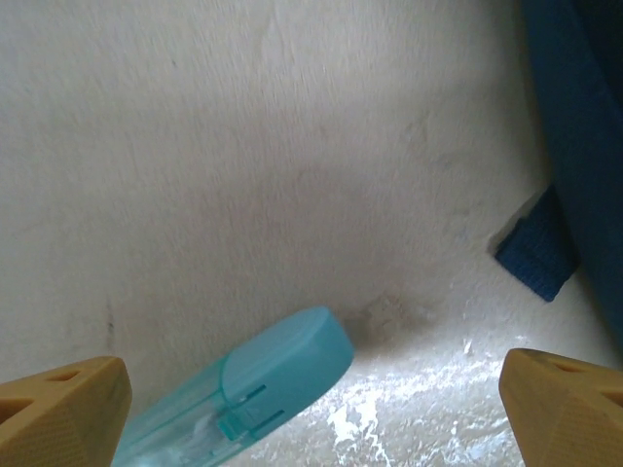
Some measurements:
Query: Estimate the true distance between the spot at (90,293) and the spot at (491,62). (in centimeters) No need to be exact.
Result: Around 14 cm.
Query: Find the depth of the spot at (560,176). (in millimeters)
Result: The camera is 114 mm from the spot at (560,176).
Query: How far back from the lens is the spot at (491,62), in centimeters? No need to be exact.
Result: Its depth is about 11 cm.
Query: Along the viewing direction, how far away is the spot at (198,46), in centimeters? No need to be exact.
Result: The depth is 10 cm.
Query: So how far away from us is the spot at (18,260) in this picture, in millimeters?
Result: Looks like 105 mm.
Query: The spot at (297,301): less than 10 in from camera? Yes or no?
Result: Yes
